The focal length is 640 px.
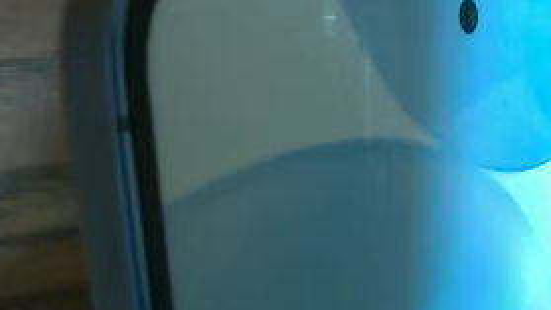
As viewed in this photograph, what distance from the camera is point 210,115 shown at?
0.057m

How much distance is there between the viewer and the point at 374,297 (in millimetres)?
66

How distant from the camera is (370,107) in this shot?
64 millimetres

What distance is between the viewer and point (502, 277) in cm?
7.5

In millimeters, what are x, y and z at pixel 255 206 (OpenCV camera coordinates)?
(-2, 5, 59)

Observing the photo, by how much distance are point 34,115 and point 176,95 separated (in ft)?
0.157

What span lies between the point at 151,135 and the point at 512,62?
0.140 ft

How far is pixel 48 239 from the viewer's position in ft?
0.325

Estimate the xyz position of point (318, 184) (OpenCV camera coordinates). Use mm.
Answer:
(4, 3, 62)

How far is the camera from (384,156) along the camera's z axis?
0.065 m

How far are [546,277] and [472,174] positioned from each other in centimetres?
2.0

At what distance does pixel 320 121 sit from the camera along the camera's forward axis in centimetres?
6.2

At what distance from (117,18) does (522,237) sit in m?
0.053

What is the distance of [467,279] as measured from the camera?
7.2cm

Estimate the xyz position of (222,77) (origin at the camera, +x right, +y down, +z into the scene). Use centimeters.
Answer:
(-0.4, -0.6, 5.7)

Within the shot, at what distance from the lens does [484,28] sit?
7.1cm

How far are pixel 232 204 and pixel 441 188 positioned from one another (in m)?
0.025

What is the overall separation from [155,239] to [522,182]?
4.5 centimetres
